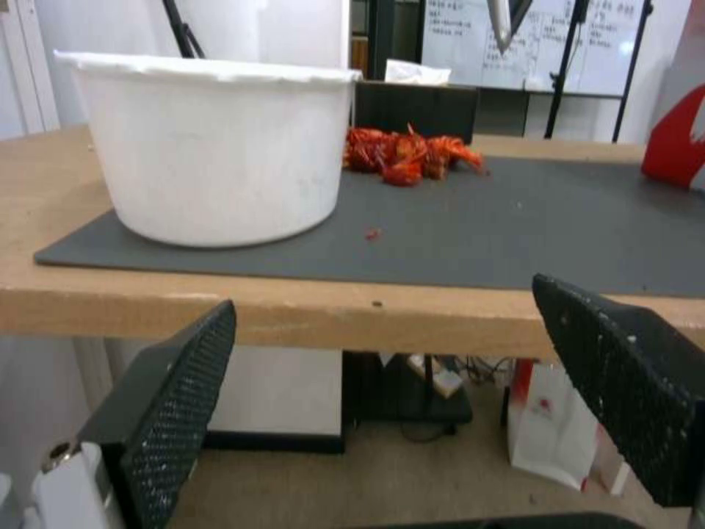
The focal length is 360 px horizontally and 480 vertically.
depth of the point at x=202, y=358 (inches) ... 3.8
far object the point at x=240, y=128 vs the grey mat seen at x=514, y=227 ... grey mat seen at x=514, y=227
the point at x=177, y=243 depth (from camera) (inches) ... 9.8
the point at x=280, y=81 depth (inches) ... 8.4
